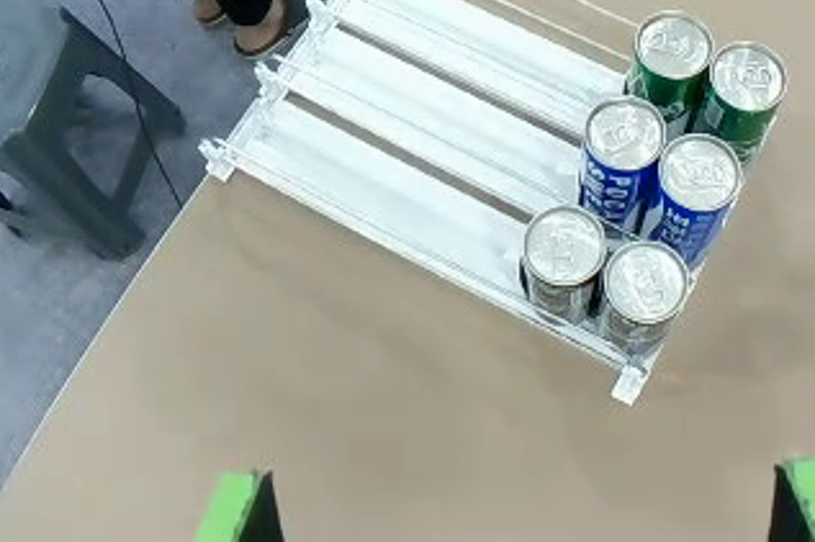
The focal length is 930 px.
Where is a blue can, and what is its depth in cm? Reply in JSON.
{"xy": [623, 134], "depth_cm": 57.1}
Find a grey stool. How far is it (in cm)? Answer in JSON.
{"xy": [1, 86], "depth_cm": 129.1}
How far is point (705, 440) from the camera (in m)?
0.639
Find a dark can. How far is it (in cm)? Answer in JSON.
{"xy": [561, 258], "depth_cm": 56.0}
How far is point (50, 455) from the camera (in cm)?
63.5
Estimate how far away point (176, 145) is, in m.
1.717
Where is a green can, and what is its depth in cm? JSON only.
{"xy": [749, 73], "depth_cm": 58.4}
